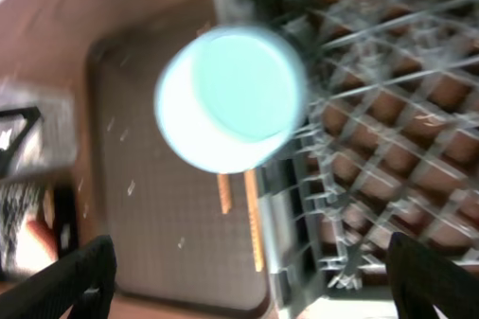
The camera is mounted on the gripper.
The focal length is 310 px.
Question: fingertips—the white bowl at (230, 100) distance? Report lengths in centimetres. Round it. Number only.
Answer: 14

